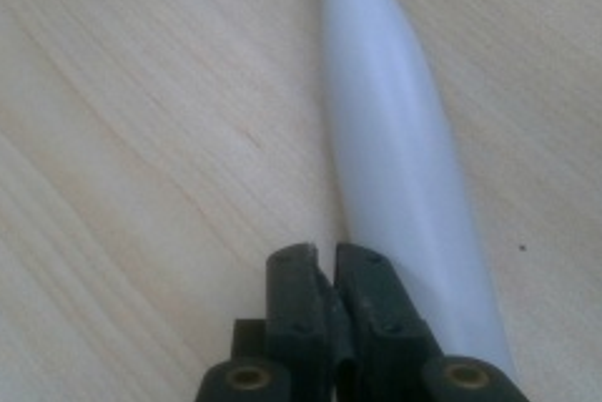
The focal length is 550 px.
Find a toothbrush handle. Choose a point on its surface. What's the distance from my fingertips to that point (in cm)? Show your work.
Where the fingertips would meet: at (315, 293), depth ≈ 11.2 cm
Toothbrush handle: at (395, 139), depth ≈ 11.8 cm
Ahead = object depth - fingertip depth = 11.8 - 11.2 = 0.6 cm
Right of the fingertips ≈ 1.8 cm
Down from the fingertips ≈ -3.3 cm
Straight-line distance = √(ahead² + right² + down²) = √(0.6² + 1.8² + (-3.3)²) = 3.8 cm
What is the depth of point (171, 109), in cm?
13.8
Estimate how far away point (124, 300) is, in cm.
12.8
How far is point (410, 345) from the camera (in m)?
0.075
